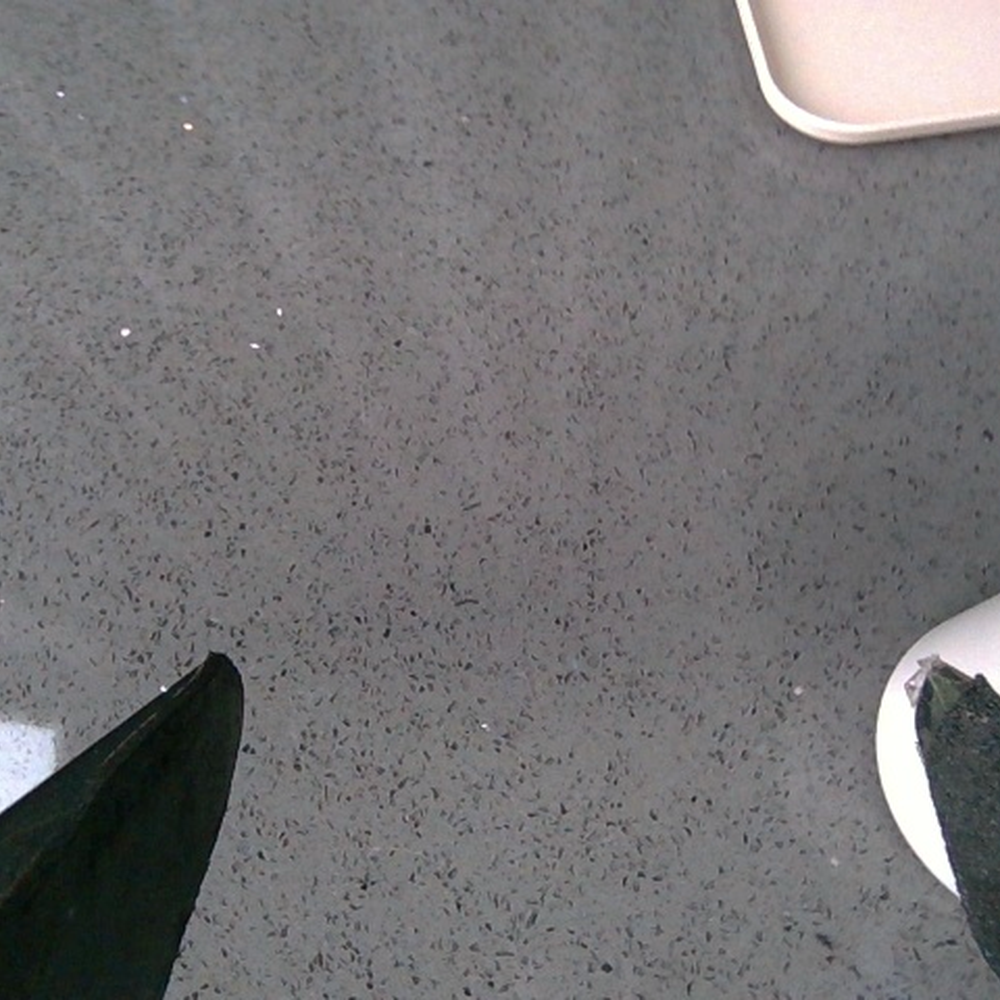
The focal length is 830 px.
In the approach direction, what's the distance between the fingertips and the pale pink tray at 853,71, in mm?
Depth-wise, along the approach, the pale pink tray at 853,71 lies in front of the fingers by 288 mm.
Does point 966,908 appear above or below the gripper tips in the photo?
Point 966,908 appears below the gripper tips in the photo.
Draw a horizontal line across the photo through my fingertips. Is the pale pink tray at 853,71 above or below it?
The pale pink tray at 853,71 appears above the fingertips in the photo.
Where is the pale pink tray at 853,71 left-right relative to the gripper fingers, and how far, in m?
The left/right gap between the gripper fingers and the pale pink tray at 853,71 measures 0.131 m right.
